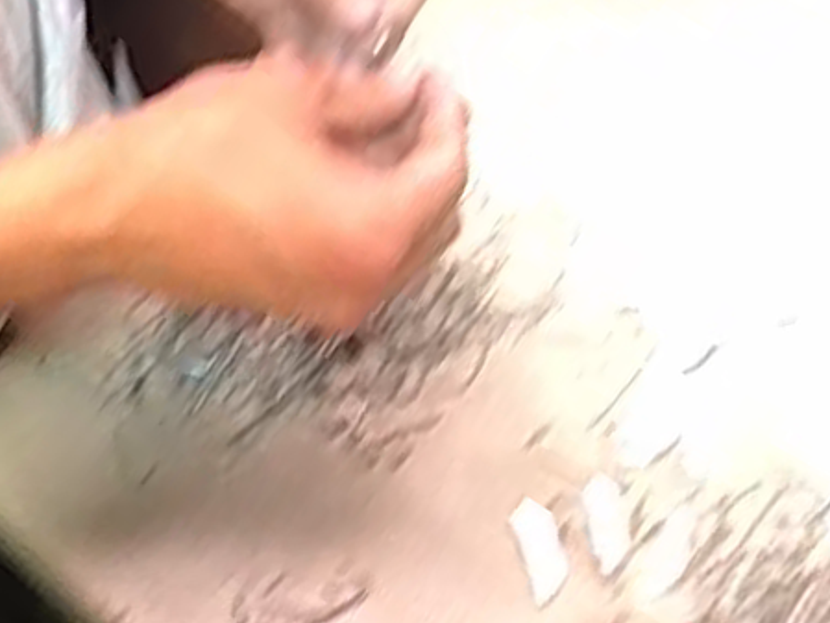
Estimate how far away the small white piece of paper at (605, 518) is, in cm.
48.8
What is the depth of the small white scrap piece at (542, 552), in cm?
48.3
